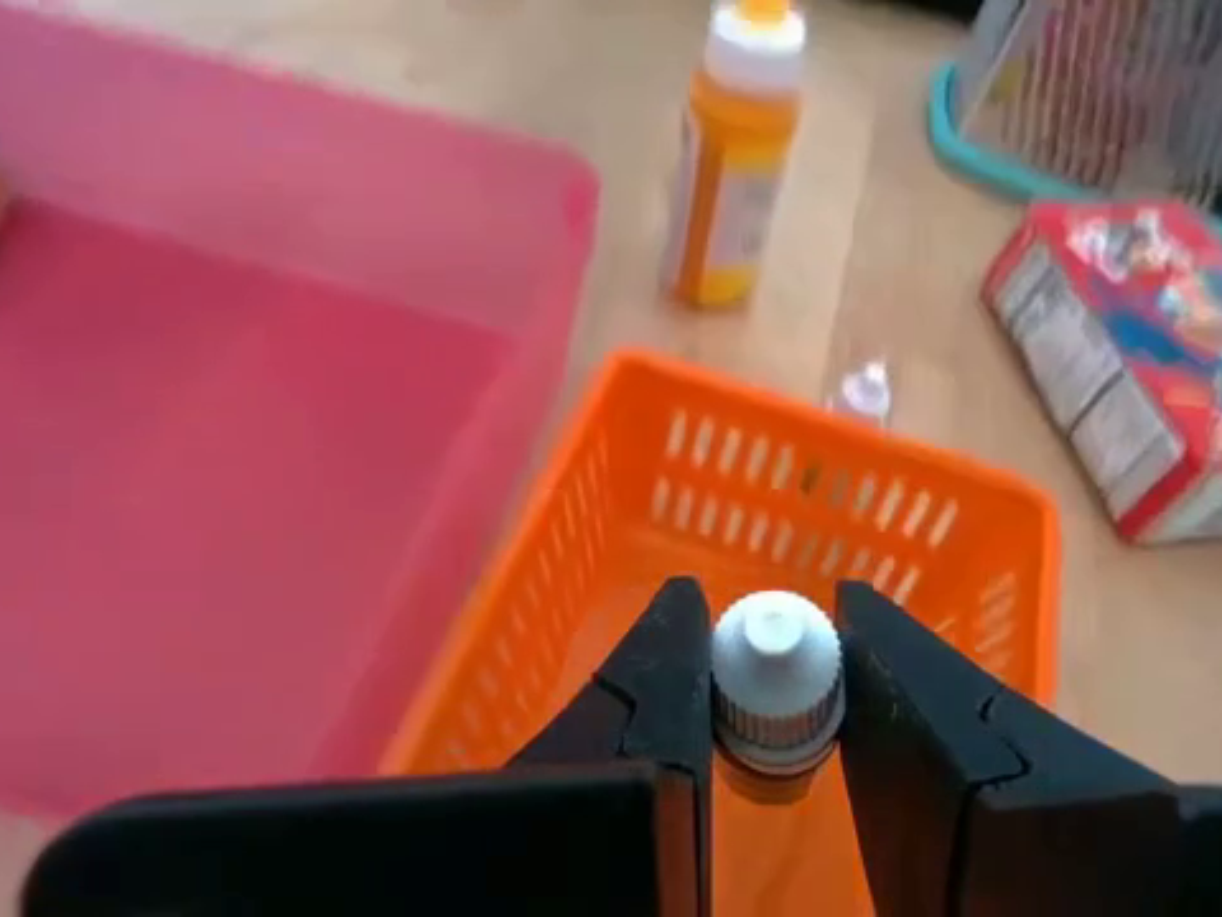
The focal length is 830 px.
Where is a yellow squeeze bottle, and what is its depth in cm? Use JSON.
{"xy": [749, 77], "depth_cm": 22.9}
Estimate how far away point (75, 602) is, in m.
0.199
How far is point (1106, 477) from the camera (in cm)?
25.9
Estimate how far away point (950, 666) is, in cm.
7.9
